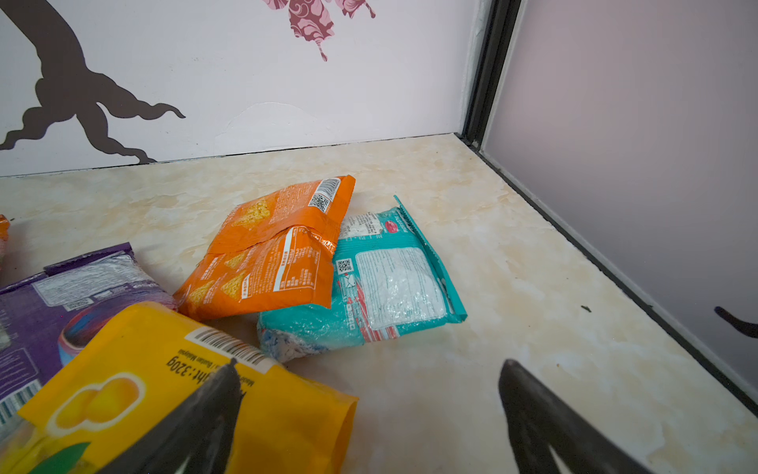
To slide the teal packet located at (393, 290) until it touches the purple packet located at (56, 307), which way, right or left, must the teal packet located at (393, 290) be pushed as seen in the image?
left

From the camera's view, would pushing the purple packet located at (56, 307) on its left side make it slide toward the teal packet located at (393, 290)?
yes

If the camera panned right, would the bag located at (264, 267)'s distance from the centre of the view grow?
yes

